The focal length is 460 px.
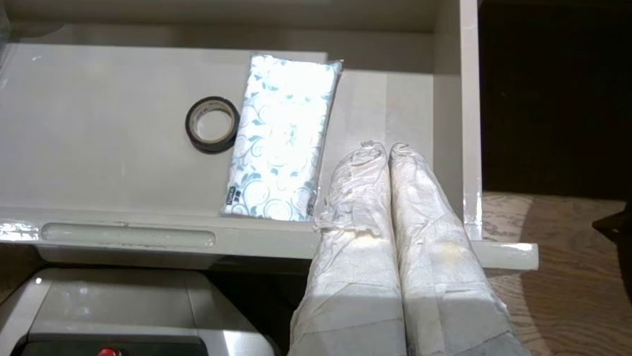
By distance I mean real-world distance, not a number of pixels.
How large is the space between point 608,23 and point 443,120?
2.524 feet

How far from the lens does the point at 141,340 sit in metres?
0.630

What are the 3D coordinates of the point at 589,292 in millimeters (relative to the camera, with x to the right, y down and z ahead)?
(521, 219, 825)

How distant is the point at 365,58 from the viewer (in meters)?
0.576

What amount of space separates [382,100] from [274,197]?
183 mm

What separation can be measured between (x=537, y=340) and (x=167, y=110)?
29.31 inches

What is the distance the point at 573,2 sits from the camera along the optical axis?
97.4cm

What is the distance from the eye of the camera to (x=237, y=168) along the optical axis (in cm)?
51.6

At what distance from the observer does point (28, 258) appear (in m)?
0.937

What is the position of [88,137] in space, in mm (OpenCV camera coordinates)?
(-274, -48, 571)

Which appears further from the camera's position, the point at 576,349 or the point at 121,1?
the point at 576,349

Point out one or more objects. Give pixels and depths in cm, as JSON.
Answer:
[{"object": "tape roll", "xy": [212, 124], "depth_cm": 56.2}]

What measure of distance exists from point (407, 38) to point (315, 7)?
0.124 m

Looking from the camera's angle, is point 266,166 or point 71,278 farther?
point 71,278

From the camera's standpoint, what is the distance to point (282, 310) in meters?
0.869

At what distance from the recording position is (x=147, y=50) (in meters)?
0.597

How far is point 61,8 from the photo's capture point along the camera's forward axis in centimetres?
58.8

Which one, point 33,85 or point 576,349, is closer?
point 33,85
